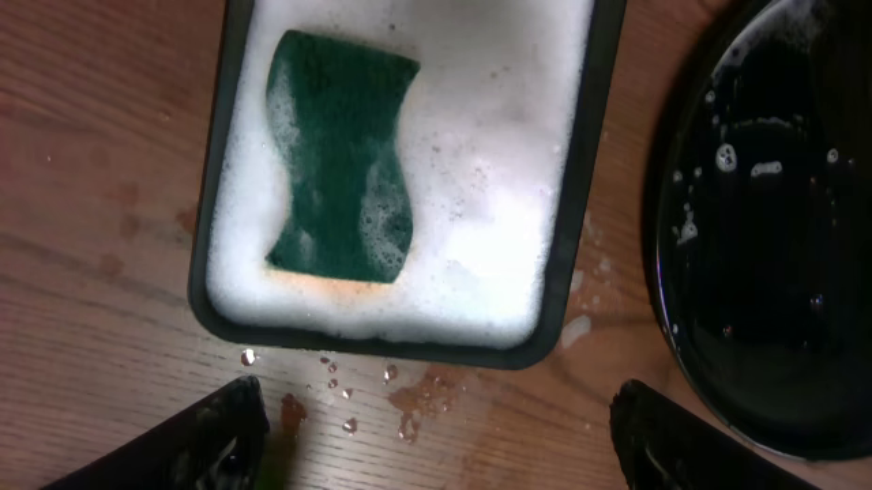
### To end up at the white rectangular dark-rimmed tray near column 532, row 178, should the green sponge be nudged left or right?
Right

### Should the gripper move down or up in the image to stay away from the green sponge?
Down

